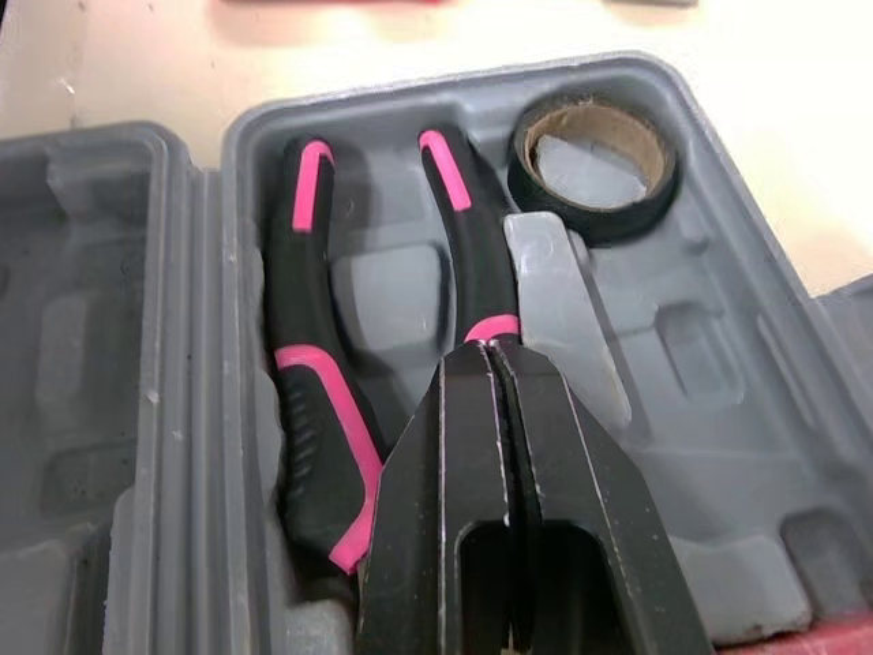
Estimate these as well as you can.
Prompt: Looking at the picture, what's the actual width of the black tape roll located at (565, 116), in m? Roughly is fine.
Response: The physical width of the black tape roll located at (565, 116) comes out to 0.04 m.

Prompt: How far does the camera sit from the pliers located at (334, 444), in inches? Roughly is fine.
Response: From the viewpoint of this photo, the pliers located at (334, 444) is 4 in away.

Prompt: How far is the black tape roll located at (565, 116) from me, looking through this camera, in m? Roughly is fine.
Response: From the viewpoint of this photo, the black tape roll located at (565, 116) is 0.13 m away.

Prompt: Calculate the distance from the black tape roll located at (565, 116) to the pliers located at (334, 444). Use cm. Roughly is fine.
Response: Measured in 3D, the distance from the black tape roll located at (565, 116) to the pliers located at (334, 444) is 10 cm.

